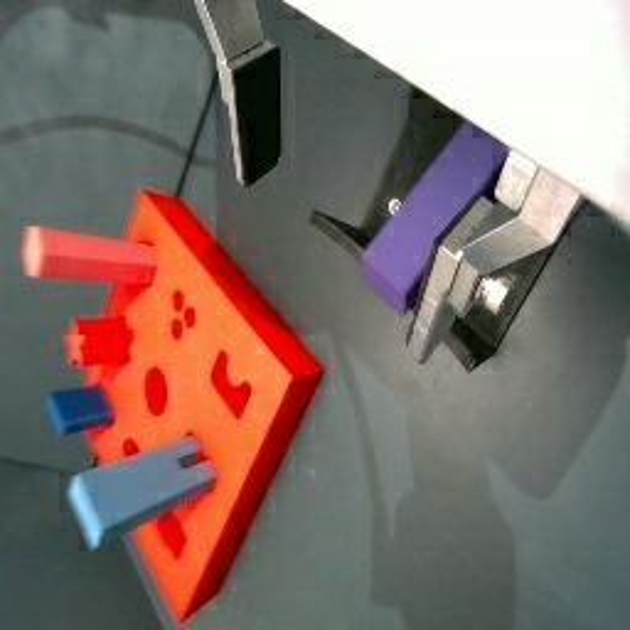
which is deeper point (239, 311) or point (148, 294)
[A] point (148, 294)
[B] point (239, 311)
[A]
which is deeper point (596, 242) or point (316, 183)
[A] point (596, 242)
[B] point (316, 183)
[B]
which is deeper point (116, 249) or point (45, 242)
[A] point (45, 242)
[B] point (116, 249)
[B]
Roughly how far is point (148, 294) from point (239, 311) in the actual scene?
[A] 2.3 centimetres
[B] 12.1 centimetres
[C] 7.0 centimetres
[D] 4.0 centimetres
[B]
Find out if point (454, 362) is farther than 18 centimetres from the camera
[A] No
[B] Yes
[B]
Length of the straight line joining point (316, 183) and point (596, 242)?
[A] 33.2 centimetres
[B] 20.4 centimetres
[B]
